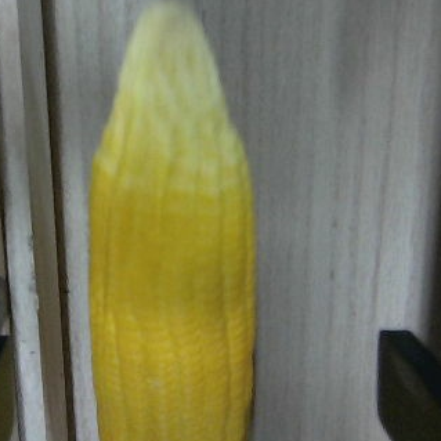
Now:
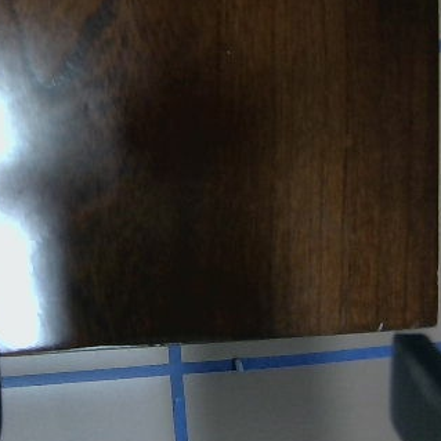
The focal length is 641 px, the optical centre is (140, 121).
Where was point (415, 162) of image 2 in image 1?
out of view
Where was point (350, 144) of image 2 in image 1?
out of view
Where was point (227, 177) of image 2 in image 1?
out of view
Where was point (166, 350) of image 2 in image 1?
out of view
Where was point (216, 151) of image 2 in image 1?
out of view
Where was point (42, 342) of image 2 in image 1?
out of view
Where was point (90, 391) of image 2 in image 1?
out of view
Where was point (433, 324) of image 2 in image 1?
out of view
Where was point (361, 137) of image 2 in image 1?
out of view
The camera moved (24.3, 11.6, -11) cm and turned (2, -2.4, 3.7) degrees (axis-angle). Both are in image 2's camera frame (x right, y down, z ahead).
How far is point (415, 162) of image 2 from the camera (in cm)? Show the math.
Same point in image 1: out of view, so can't triangulate
Estimated depth ≈ 26.7 cm
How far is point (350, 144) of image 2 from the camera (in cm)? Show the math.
Same point in image 1: out of view, so can't triangulate
Estimated depth ≈ 26.7 cm
